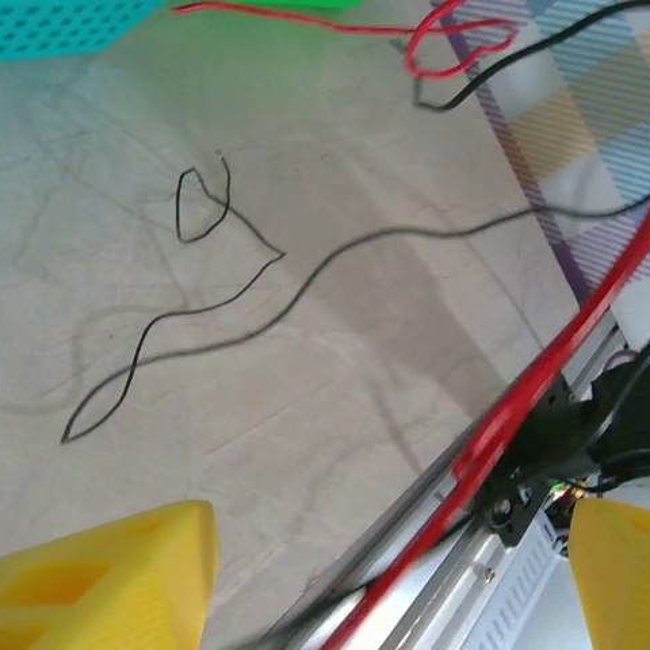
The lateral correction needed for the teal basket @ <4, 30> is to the left.
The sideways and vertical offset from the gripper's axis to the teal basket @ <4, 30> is 170 millimeters left and 88 millimeters up.
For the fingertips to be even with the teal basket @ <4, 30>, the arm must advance 199 millimeters.
